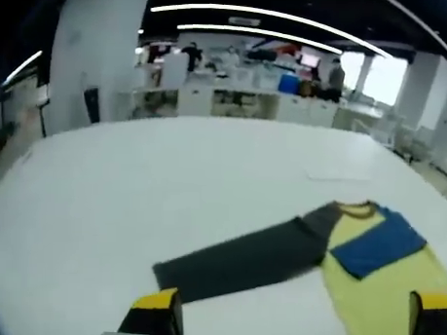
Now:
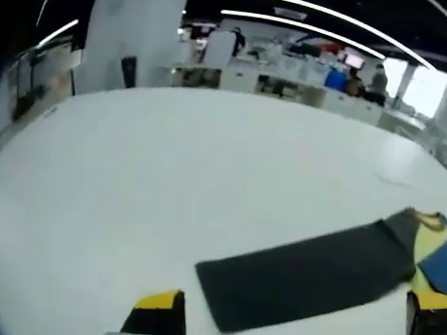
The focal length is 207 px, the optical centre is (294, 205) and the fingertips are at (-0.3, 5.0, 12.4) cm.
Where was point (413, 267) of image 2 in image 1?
[324, 253]
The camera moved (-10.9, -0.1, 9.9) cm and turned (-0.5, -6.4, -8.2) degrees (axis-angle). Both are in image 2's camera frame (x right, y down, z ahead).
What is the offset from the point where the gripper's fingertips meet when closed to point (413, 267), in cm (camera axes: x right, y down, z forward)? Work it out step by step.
In image 1: (324, 253)
Lens distortion: too large to triangulate
Depth ≈ 29.1 cm
Right of the camera ≈ 19.6 cm
Down from the camera ≈ 10.2 cm
From the fingertips = (right, down, depth) - fingertips = (19.6, 10.2, 29.1) - (-0.3, 5.0, 12.4) = (19.9, 5.2, 16.7) cm
If I closed now, would that point be between the fingertips? no
